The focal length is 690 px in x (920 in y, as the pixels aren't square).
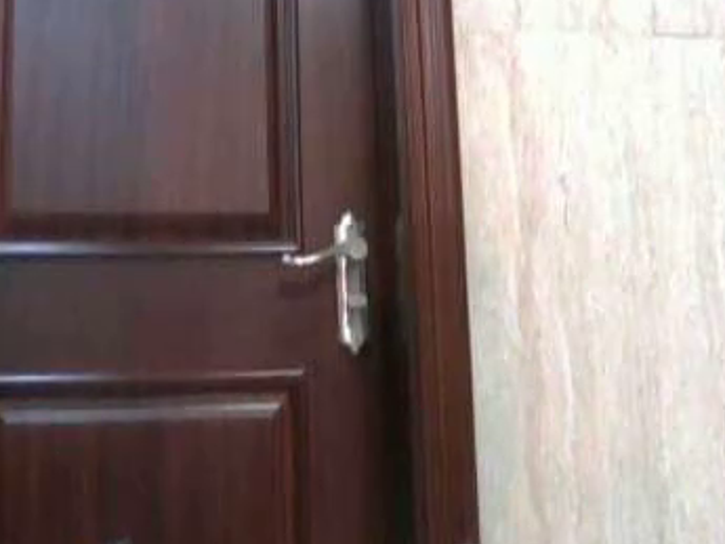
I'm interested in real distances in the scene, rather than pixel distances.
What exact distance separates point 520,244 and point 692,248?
0.784ft

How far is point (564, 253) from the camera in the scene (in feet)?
3.112

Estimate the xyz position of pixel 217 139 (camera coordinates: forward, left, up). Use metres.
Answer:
(0.971, 0.208, 0.142)

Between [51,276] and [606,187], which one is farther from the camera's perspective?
[606,187]

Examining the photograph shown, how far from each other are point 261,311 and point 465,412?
292 mm

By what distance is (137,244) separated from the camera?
3.015 ft

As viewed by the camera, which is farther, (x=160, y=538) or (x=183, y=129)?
(x=183, y=129)

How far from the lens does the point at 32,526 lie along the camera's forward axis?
825 mm

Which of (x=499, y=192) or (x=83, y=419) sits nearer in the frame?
(x=83, y=419)

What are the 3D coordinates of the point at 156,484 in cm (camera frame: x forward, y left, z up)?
(87.5, 27.5, -21.3)

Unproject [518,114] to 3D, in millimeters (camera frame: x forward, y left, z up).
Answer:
(964, -203, 156)

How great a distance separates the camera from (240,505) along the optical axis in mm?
899

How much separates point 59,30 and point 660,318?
876 millimetres

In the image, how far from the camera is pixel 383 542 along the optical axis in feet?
3.081

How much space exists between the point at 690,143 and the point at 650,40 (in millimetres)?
119

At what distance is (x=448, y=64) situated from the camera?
0.945 m

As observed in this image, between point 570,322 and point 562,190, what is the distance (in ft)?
0.438

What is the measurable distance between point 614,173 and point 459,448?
0.359 metres

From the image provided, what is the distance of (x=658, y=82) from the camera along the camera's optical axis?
1014mm

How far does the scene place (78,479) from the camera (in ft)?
2.787

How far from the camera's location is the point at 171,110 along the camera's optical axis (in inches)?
37.88
